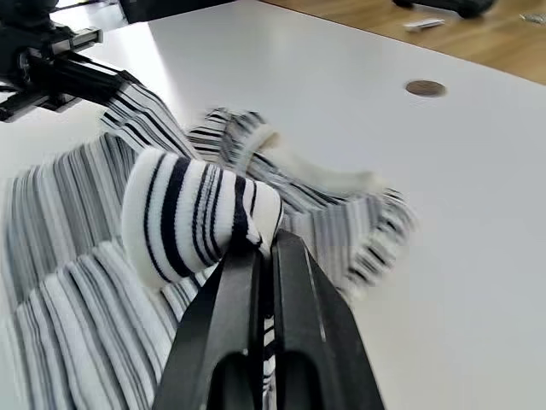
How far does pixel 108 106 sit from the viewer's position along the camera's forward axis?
0.638 ft

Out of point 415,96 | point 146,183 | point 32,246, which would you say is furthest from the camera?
point 415,96

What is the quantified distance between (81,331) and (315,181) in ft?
0.625

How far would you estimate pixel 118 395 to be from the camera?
135 millimetres

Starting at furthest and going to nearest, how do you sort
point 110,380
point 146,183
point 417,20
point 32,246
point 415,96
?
point 417,20 → point 415,96 → point 32,246 → point 110,380 → point 146,183

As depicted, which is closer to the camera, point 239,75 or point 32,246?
point 32,246

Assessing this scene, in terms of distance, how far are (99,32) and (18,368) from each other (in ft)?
0.877

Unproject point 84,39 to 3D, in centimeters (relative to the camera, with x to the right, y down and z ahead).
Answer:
(-15.6, -15.1, 21.3)

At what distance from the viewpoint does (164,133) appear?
0.607ft

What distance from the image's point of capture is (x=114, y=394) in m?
0.135

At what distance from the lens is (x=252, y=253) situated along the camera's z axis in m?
0.071

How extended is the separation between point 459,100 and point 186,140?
32.1 cm

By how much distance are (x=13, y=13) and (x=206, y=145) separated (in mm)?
161

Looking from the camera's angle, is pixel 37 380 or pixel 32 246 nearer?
pixel 37 380

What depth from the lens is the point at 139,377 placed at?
0.139 metres

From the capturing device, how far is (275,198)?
89 millimetres

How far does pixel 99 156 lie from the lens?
210mm

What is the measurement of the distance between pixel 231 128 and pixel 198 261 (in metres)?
0.204

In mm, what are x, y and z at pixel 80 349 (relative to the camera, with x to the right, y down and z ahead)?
(-111, 74, 150)

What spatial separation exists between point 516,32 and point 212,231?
67.0 cm

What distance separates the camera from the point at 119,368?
0.142 meters

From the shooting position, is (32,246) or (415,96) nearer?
(32,246)

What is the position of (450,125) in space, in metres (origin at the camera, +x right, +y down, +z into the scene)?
(0.192, -0.103, 0.279)
